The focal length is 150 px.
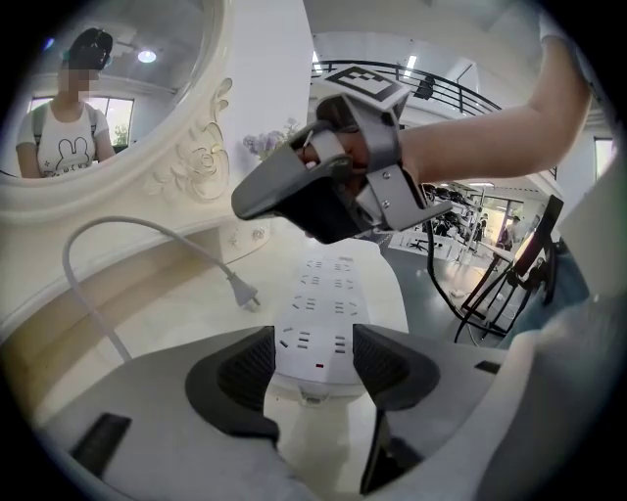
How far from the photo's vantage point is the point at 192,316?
13.9 centimetres

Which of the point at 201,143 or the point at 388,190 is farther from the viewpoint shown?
the point at 201,143

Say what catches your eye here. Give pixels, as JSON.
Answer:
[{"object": "plug", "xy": [246, 295]}]

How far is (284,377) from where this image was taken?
0.089 metres

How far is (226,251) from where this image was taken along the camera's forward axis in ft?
0.812

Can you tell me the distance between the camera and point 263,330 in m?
0.086

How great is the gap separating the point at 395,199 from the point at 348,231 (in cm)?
5.7

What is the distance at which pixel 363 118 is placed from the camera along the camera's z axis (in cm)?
8.0

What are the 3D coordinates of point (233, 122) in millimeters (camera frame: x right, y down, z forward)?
(-216, -342, 290)

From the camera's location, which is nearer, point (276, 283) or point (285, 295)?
point (285, 295)

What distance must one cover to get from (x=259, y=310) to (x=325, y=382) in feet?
0.369

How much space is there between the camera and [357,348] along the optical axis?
88mm

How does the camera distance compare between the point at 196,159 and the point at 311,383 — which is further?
the point at 196,159

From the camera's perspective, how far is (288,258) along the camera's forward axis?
297mm

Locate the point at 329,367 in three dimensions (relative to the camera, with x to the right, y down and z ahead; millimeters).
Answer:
(12, 91, 96)

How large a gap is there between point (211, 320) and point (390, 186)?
0.222 metres

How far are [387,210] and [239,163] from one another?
1.535 ft

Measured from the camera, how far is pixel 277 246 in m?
0.355
